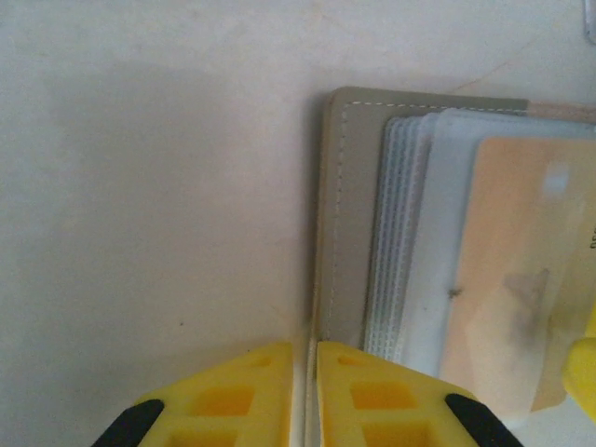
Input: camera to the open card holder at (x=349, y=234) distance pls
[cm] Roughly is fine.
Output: ~9 cm
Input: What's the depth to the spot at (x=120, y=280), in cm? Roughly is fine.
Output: ~8 cm
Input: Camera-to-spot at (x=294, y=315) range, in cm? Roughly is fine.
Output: ~9 cm
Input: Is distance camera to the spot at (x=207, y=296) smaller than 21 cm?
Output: Yes
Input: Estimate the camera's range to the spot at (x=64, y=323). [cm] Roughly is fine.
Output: ~7 cm
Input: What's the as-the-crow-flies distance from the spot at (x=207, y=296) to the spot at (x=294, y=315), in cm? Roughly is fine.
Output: ~2 cm
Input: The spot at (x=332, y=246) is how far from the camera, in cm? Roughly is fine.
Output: ~9 cm
